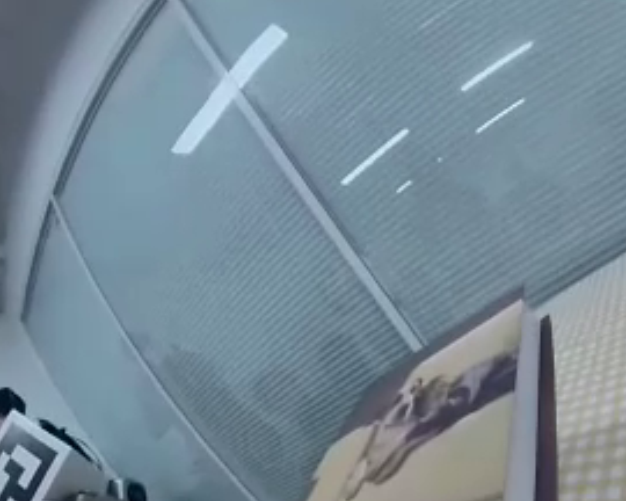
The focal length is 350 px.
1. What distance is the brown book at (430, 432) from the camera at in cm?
11.2 centimetres
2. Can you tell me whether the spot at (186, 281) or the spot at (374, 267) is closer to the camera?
the spot at (374, 267)
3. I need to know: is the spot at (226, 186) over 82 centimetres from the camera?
yes
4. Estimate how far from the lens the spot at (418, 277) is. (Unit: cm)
90.6 centimetres
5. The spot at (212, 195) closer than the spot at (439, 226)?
no
